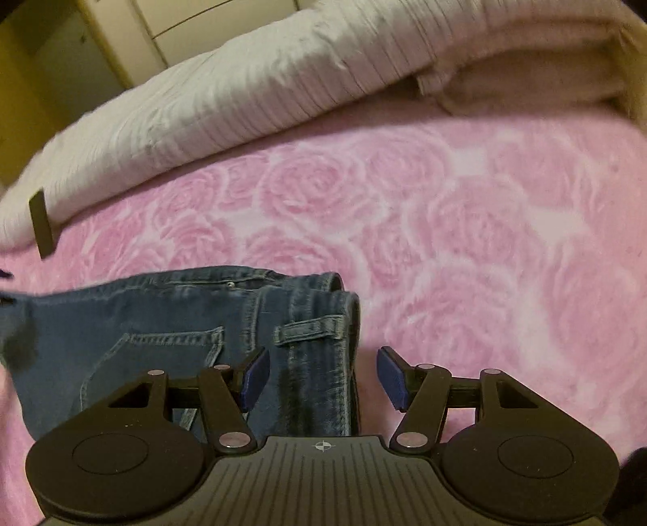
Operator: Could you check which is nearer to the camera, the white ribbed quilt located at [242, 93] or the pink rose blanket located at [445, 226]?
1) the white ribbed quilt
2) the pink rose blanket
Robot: 2
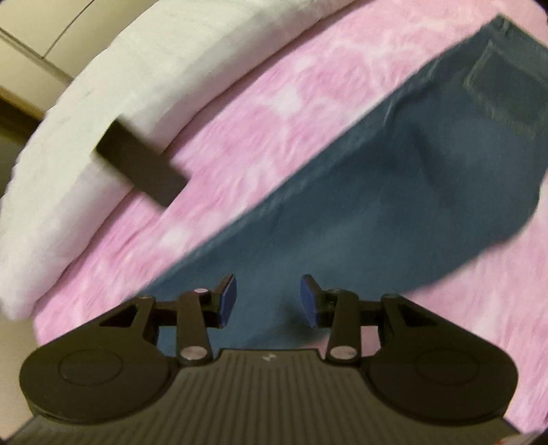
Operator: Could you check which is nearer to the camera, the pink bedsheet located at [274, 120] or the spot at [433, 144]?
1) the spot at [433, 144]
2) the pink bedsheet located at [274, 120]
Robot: 1
